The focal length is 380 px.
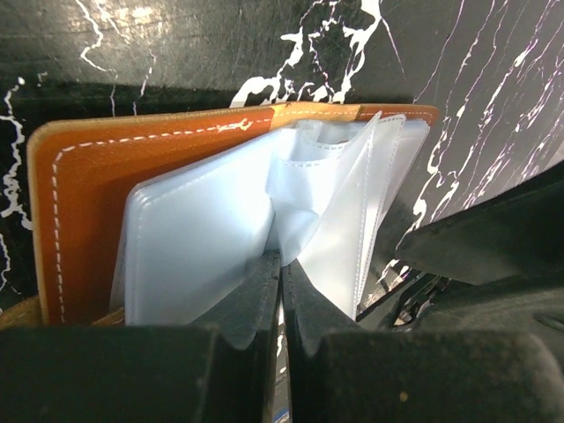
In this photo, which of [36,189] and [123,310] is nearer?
[36,189]

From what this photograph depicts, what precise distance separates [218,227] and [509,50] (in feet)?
0.633

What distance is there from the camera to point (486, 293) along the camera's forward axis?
4.53 inches

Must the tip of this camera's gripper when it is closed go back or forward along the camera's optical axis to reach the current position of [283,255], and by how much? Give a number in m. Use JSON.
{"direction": "back", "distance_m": 0.019}

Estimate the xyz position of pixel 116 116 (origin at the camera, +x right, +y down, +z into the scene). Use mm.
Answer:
(-35, -20, 81)

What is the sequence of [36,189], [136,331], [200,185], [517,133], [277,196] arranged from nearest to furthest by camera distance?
[136,331], [36,189], [200,185], [277,196], [517,133]

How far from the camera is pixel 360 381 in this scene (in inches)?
1.20

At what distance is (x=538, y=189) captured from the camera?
0.145m

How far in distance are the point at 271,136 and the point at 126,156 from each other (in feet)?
0.136

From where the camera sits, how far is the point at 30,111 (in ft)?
0.228

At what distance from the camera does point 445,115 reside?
0.195 meters

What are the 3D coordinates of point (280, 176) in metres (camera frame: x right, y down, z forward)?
(0.000, -0.010, 0.115)

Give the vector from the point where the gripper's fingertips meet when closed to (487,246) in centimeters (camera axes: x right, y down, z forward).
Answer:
(8.6, -0.5, 0.6)

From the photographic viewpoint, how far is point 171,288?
0.314ft

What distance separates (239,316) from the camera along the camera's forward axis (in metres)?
0.084

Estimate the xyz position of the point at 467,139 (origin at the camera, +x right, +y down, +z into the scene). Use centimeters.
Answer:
(11.8, -4.6, 24.0)

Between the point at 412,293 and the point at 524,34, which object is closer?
the point at 524,34

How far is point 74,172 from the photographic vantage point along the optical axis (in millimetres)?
73

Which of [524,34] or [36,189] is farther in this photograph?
[524,34]

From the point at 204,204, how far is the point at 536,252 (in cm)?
13.9

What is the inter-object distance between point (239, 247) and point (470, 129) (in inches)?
7.32

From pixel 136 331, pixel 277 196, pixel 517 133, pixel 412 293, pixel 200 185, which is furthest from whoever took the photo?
pixel 412 293

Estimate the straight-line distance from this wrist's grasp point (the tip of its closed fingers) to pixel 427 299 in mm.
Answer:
321

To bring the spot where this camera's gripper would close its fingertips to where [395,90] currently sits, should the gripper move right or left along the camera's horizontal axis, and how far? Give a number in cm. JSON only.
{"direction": "right", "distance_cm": 4.5}

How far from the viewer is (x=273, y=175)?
0.376ft

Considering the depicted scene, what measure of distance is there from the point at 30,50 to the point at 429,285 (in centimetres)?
41.2

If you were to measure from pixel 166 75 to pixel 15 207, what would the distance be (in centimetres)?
4.2
